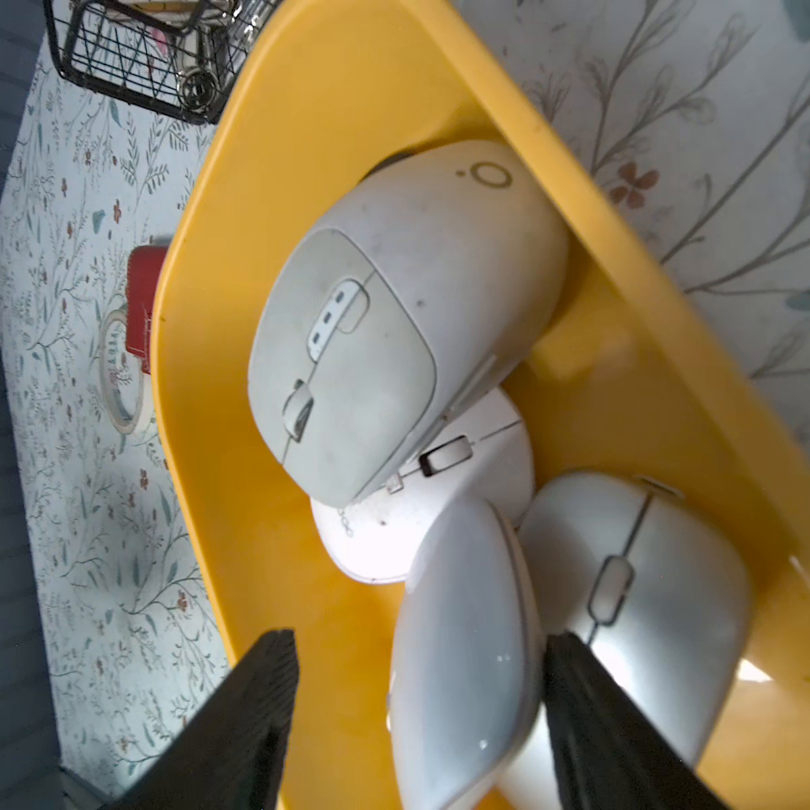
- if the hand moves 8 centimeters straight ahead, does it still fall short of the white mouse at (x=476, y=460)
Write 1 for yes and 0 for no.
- 0
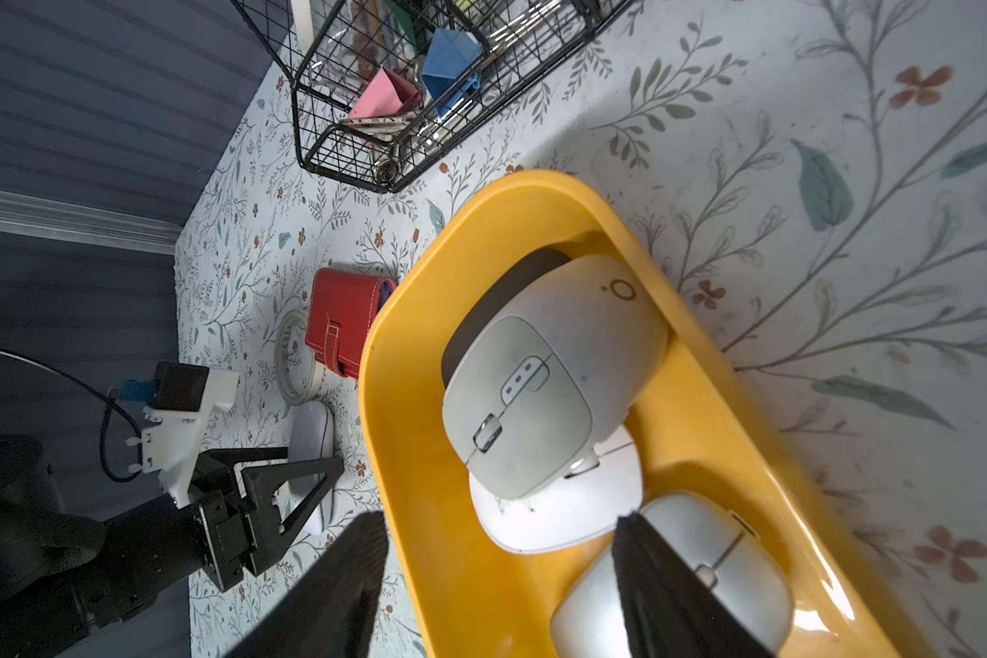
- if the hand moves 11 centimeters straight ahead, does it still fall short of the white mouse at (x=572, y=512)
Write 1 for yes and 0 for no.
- 0
